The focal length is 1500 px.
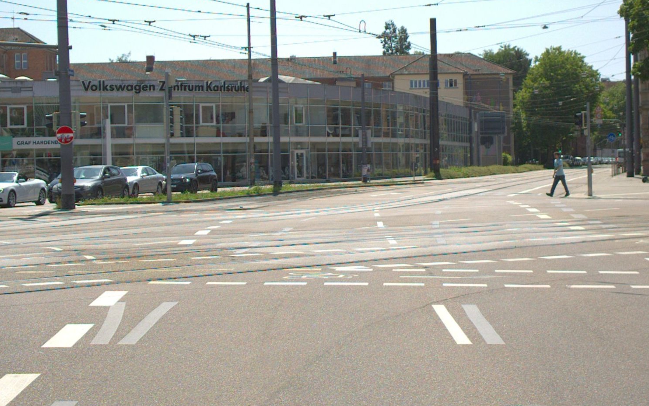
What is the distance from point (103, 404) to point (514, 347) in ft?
13.0

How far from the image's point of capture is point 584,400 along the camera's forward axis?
978 cm

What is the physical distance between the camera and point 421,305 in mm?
15191

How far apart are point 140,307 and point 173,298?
1.09 meters

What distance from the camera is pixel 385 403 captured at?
31.6 feet

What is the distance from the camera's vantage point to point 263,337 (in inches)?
508

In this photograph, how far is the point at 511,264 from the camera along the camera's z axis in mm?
19961

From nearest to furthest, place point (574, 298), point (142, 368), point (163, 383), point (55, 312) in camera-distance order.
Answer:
point (163, 383), point (142, 368), point (55, 312), point (574, 298)

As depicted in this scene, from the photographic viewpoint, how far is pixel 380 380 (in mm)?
10616

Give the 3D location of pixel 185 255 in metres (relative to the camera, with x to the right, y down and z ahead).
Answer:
(-2.08, 0.78, 22.43)

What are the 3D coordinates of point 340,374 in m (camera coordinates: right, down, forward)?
(0.12, 1.24, 10.93)

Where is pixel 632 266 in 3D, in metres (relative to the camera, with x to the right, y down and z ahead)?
(4.05, 0.83, 19.80)

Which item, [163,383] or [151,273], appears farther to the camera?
[151,273]

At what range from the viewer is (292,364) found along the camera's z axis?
37.2ft

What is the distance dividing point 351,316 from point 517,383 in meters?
4.02

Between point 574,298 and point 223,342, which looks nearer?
point 223,342

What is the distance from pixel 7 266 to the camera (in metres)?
20.7

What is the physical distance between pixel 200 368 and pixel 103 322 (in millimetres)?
2828

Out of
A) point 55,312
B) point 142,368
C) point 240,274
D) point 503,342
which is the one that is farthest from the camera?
point 240,274

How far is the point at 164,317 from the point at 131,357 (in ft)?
7.59

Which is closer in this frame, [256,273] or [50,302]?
[50,302]

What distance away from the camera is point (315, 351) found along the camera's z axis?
39.4ft

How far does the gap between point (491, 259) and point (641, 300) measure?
5034mm
